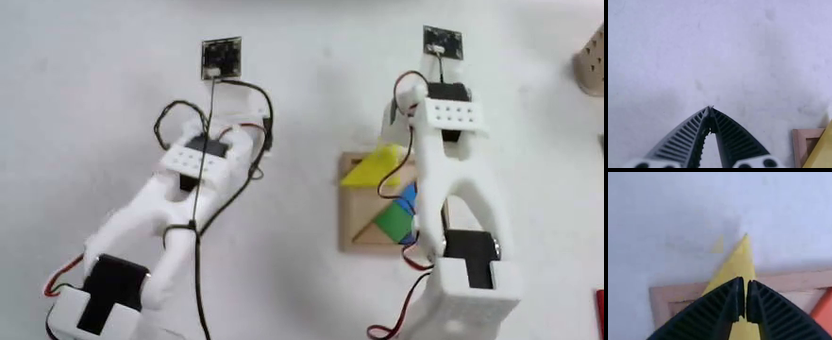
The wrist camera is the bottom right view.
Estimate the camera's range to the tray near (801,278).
14.8 centimetres.
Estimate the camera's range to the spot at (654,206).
15.9 centimetres.
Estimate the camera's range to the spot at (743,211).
15.1 centimetres.
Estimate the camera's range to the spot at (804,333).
8.8 centimetres.
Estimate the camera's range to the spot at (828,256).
14.8 centimetres.
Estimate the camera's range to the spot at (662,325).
9.8 centimetres.
